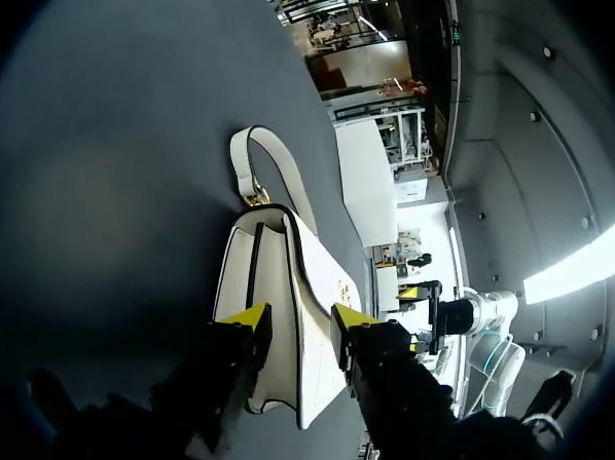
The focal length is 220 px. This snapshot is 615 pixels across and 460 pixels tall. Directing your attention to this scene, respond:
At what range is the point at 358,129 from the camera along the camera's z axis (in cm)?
68.1

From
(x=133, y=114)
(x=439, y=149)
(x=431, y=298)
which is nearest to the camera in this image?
(x=133, y=114)

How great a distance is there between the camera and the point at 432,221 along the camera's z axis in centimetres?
489.9

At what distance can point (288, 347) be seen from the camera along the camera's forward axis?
105 mm

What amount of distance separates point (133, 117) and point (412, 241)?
564.3 cm

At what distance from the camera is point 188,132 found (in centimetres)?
12.1

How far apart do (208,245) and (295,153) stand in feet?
0.731

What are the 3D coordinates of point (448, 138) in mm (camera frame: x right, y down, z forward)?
(2980, -1914, 3561)

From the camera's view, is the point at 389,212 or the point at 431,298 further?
the point at 389,212

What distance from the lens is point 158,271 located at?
0.306 ft

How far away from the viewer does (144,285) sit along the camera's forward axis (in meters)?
0.083

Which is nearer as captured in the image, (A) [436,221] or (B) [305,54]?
(B) [305,54]

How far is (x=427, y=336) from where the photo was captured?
345 millimetres

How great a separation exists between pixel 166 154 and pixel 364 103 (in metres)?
3.569

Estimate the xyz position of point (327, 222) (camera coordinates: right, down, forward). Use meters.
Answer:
(0.038, -0.015, 0.411)

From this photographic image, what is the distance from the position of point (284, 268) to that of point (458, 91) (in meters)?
4.400

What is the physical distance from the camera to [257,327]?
3.41 inches
